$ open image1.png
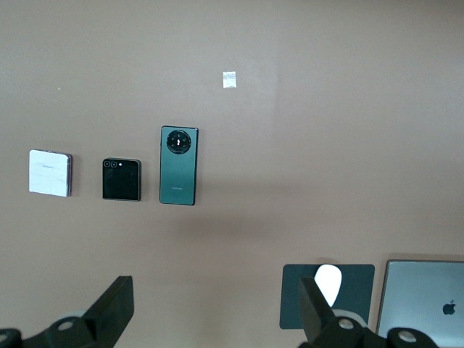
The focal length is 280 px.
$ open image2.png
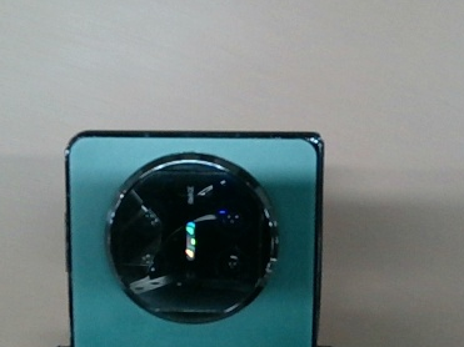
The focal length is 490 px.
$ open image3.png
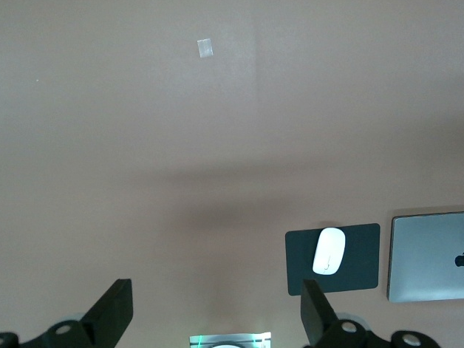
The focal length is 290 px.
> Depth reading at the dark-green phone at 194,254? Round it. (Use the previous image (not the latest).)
13 centimeters
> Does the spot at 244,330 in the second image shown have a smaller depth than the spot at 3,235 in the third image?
yes
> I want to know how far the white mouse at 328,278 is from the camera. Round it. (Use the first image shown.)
61 centimeters
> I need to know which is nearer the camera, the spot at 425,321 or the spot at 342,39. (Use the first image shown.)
the spot at 342,39
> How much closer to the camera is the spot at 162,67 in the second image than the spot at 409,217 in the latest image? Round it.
40 centimeters
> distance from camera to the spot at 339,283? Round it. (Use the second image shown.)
22 centimeters
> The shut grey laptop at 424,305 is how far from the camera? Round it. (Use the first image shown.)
64 centimeters
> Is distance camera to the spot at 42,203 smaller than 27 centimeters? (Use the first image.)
no
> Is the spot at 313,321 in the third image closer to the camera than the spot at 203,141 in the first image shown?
yes
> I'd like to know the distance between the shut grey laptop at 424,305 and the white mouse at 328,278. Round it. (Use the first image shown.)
25 centimeters
